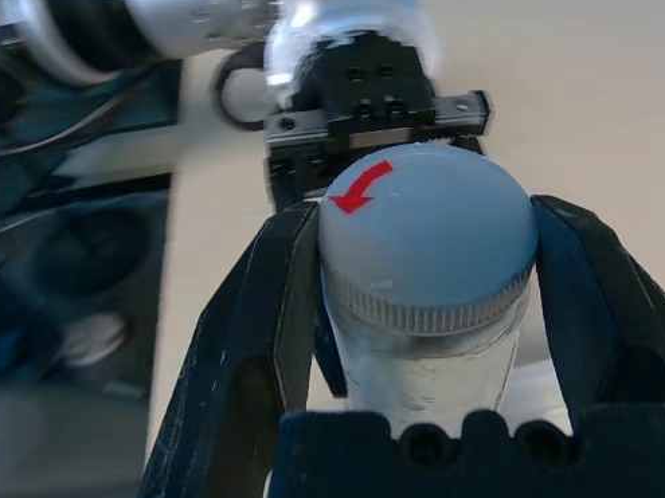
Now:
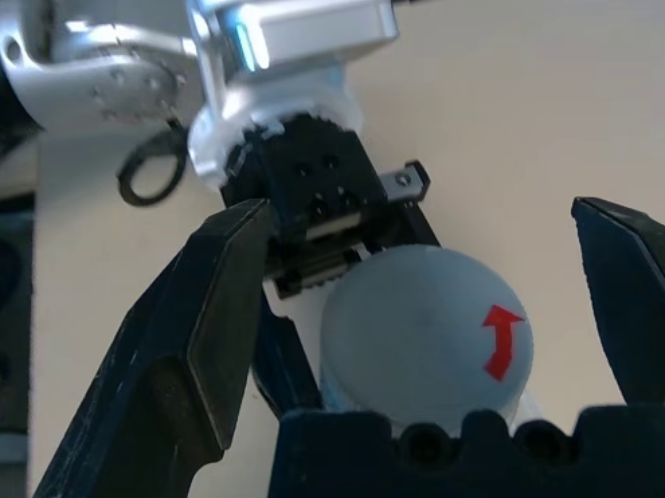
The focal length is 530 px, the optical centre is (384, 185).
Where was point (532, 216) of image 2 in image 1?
[630, 195]
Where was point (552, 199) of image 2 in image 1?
[655, 179]
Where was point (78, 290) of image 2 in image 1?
[178, 225]
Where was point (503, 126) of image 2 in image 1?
[605, 105]
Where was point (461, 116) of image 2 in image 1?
[560, 93]
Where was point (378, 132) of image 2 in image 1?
hidden
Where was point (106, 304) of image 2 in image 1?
[200, 239]
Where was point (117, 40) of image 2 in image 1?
out of view
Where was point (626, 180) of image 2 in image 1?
out of view
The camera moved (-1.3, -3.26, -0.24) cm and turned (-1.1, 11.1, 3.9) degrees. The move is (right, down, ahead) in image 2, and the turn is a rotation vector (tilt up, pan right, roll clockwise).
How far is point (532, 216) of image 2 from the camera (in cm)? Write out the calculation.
Same point in image 1: (630, 195)
Lens distortion: small
Without the rotation = (630, 195) rotated by (1.1, -11.1, -3.9) degrees = (514, 172)
Shift in y = 172 - 216 = -44 px
Pixels from centre = 172 - 185 = -13 px
Depth = (focal length * move down - pixels from centre * move ahead) / shift = (530 * (-3.26) - (-13) * (-0.24)) / (-44) = (-1727.8 - 3.12) / (-44) = -1730.92 / (-44) = 39.3 cm
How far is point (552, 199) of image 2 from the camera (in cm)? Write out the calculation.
Same point in image 1: (655, 179)
Lens distortion: small
Without the rotation = (655, 179) rotated by (1.1, -11.1, -3.9) degrees = (535, 156)
Shift in y = 156 - 199 = -43 px
Pixels from centre = 156 - 185 = -29 px
Depth = (focal length * move down - pixels from centre * move ahead) / shift = (530 * (-3.26) - (-29) * (-0.24)) / (-43) = (-1727.8 - 6.96) / (-43) = -1734.76 / (-43) = 40.3 cm
